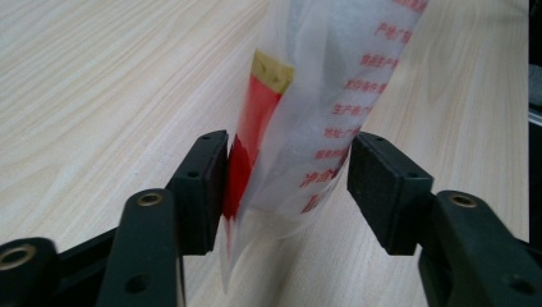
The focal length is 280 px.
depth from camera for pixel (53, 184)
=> ~14.3 centimetres
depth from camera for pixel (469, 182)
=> ~16.3 centimetres
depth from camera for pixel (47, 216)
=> ~13.4 centimetres
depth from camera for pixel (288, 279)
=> ~12.8 centimetres
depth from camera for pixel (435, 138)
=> ~17.8 centimetres
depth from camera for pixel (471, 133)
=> ~18.3 centimetres
